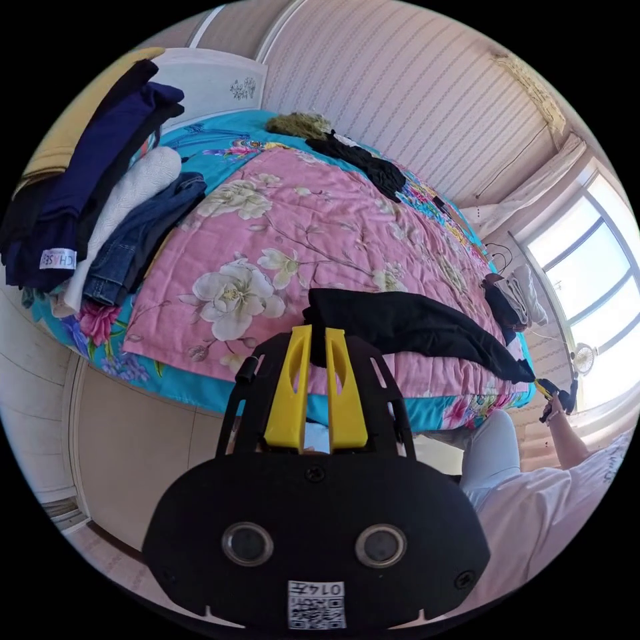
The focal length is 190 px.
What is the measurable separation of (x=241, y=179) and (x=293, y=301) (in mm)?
450

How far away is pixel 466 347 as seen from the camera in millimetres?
469

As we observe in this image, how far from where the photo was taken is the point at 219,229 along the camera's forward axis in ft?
1.04

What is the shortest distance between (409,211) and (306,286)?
0.78m

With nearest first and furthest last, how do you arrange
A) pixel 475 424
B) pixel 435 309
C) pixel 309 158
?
pixel 435 309
pixel 475 424
pixel 309 158

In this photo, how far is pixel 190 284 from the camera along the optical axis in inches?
10.29

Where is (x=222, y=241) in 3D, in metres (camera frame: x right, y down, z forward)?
(-0.193, -0.165, 0.309)

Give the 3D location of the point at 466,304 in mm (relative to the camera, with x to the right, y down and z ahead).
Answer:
(587, -92, 635)

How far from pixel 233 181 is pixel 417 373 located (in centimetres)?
71.7

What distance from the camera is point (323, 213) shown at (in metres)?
0.48

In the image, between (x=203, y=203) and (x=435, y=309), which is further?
(x=435, y=309)

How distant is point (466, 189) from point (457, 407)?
8.792 ft

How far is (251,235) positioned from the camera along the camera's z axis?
1.116 ft

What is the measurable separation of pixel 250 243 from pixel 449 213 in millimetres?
1861

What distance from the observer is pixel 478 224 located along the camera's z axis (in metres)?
1.73

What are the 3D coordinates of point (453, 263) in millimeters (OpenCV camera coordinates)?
(629, -304, 746)

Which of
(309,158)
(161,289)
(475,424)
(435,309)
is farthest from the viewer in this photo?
(309,158)

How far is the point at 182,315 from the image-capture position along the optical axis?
0.24 metres

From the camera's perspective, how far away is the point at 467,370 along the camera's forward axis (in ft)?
1.51

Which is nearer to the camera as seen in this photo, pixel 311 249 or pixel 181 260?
pixel 181 260

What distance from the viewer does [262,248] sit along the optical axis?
33.5 centimetres

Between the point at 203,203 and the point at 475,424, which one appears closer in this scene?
the point at 203,203

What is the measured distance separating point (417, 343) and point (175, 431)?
1.01m
